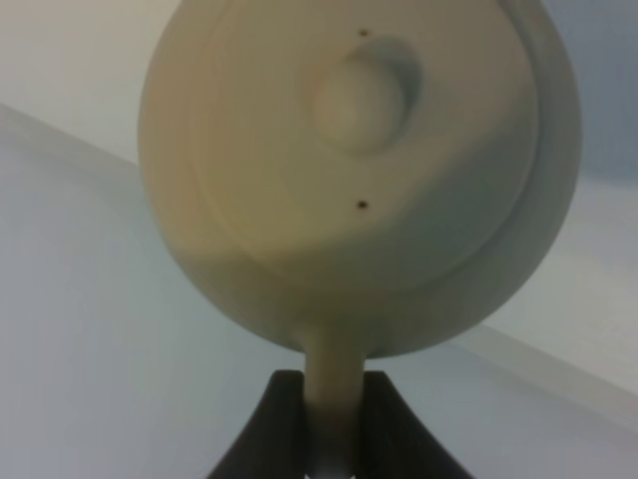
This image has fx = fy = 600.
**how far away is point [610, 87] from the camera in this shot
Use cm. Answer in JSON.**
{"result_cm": 20.3}

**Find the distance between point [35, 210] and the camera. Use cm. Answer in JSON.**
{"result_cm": 43.4}

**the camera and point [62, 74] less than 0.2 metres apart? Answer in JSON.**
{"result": false}

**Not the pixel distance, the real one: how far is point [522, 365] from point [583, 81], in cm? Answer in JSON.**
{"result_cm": 24.1}

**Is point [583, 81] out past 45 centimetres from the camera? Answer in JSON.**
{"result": false}

